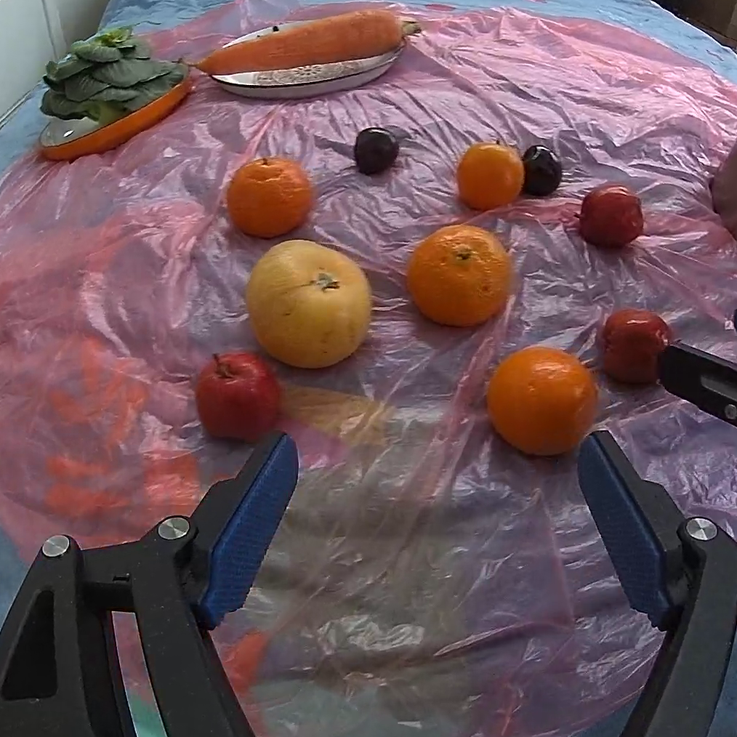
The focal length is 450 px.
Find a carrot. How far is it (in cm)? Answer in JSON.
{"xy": [365, 33], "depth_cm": 34.1}
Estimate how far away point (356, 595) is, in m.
0.122
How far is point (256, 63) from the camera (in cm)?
31.9
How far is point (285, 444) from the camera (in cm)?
10.6
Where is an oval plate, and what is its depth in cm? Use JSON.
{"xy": [341, 75], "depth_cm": 31.4}
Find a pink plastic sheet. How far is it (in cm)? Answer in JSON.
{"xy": [437, 607], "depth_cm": 12.0}
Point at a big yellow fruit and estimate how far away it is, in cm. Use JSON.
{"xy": [308, 299], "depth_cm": 15.9}
